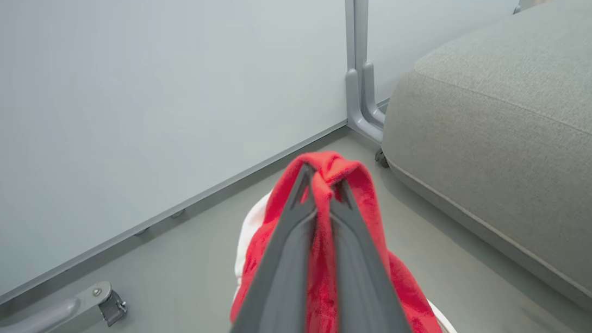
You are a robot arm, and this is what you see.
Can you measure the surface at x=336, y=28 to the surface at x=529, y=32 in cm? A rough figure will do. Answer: Measured in 3D, the distance from the surface at x=336, y=28 to the surface at x=529, y=32 is 41 cm.
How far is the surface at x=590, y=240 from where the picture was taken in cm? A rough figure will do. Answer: The surface at x=590, y=240 sits 31 cm from the camera.
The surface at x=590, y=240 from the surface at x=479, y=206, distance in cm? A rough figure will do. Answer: The vector from the surface at x=590, y=240 to the surface at x=479, y=206 has a length of 15 cm.
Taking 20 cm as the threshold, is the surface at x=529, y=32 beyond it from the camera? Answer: Yes
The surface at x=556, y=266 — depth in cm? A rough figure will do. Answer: The surface at x=556, y=266 appears at a camera distance of 37 cm.
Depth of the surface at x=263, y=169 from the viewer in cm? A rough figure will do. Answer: The z-distance from the camera to the surface at x=263, y=169 is 81 cm.
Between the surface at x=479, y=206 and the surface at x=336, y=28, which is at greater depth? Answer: Between the surface at x=336, y=28 and the surface at x=479, y=206, the one that lies farther from the camera is the surface at x=336, y=28.
